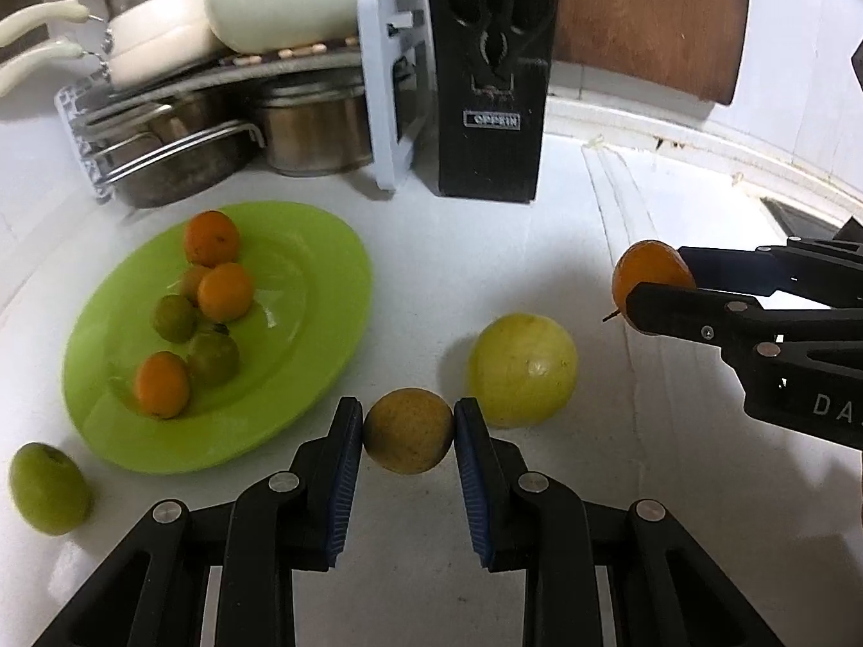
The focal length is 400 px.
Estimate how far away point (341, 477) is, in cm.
8.4
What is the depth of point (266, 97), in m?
0.30
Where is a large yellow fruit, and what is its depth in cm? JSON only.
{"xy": [523, 369], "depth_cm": 14.8}
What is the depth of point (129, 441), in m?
0.15
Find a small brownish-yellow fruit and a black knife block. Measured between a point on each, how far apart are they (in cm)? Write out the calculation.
Small brownish-yellow fruit: pixel (407, 429), depth ~ 11.0 cm
Black knife block: pixel (491, 85), depth ~ 24.8 cm
Gap in the image plane ~ 20.4 cm
Depth gap = 24.8 - 11.0 = 13.8 cm
Straight-line distance = sqrt(gap in the image plane**2 + depth gap**2) = sqrt(20.4**2 + 13.8**2) = 24.6 cm
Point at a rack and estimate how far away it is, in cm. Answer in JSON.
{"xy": [387, 85], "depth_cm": 23.9}
